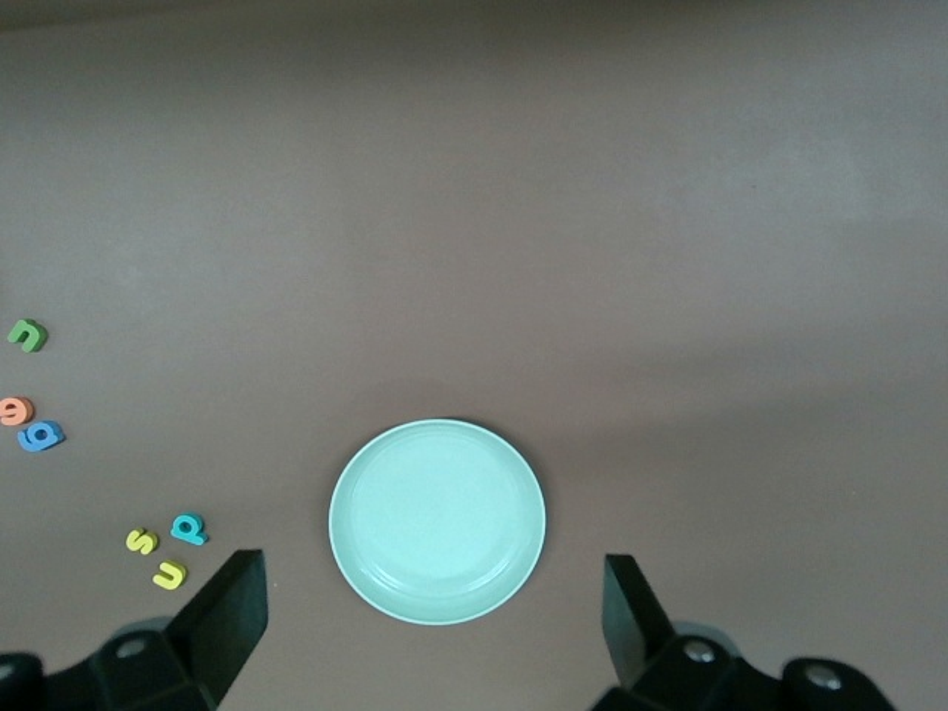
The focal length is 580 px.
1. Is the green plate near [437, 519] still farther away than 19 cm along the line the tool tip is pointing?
yes
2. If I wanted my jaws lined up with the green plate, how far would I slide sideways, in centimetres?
Maybe 2.4 cm to the left.
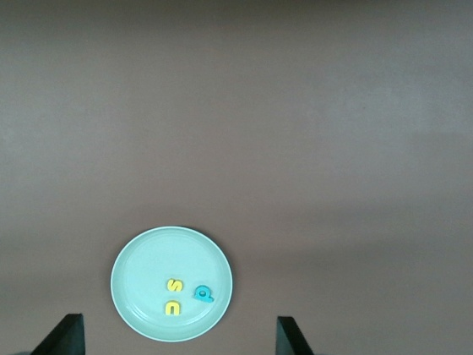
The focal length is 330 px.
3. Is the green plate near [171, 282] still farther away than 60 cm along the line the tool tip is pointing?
no
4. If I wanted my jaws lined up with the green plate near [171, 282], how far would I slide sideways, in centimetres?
Maybe 4.2 cm to the left.
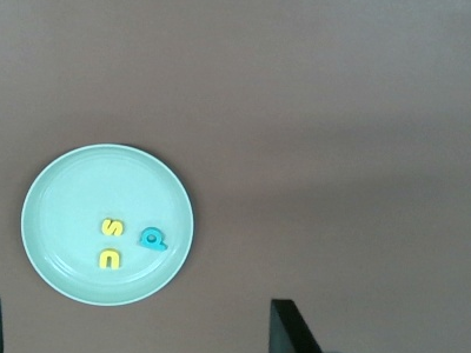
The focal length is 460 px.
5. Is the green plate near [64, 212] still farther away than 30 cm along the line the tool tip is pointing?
yes
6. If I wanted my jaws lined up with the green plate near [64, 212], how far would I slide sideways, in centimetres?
Maybe 11.1 cm to the left.
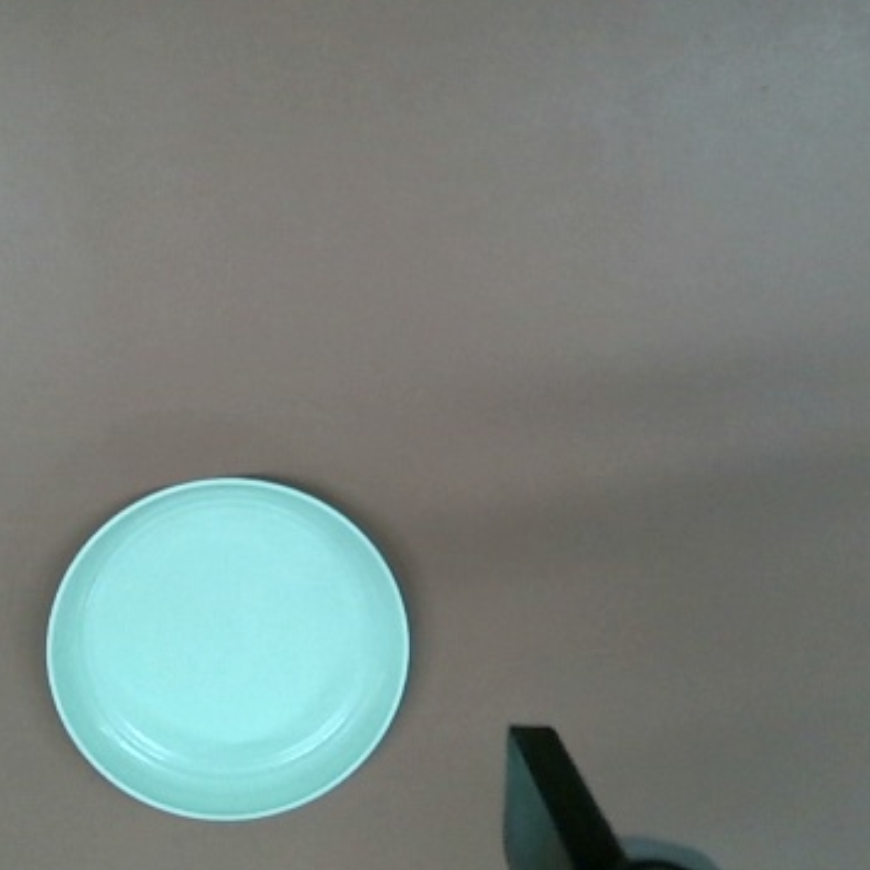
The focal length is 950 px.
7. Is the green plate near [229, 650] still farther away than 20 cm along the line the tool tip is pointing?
yes
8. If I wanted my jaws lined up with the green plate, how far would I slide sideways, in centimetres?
Maybe 2.5 cm to the left.
